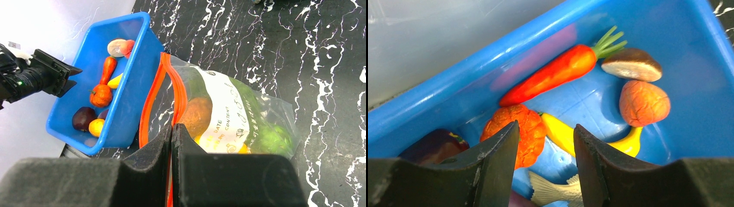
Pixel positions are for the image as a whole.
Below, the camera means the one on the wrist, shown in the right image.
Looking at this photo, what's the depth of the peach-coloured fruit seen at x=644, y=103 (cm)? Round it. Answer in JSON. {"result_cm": 24}
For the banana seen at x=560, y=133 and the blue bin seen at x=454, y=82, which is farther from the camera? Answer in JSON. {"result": "banana"}
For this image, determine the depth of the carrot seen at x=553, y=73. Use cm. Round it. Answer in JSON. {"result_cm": 24}
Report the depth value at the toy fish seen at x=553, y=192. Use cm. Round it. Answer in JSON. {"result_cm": 25}
